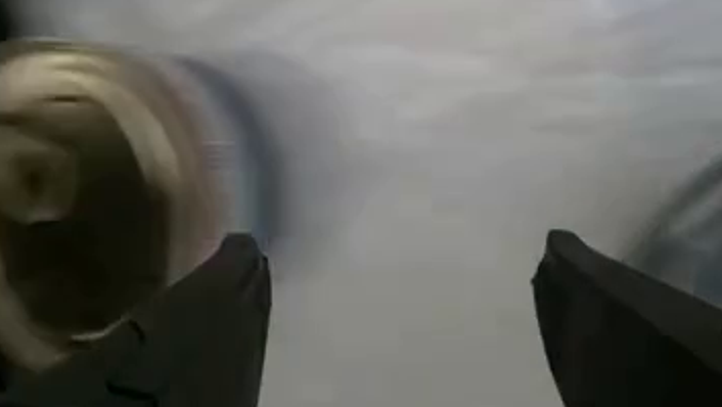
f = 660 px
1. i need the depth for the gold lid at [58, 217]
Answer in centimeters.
About 16.8 centimeters.
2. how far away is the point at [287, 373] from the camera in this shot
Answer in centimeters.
About 21.2 centimeters.
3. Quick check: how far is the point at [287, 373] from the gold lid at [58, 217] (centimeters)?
About 8.6 centimeters.
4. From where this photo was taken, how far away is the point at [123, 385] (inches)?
About 2.4 inches.
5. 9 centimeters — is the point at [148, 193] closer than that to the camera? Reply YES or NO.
NO.
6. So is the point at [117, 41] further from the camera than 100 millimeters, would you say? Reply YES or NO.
YES.
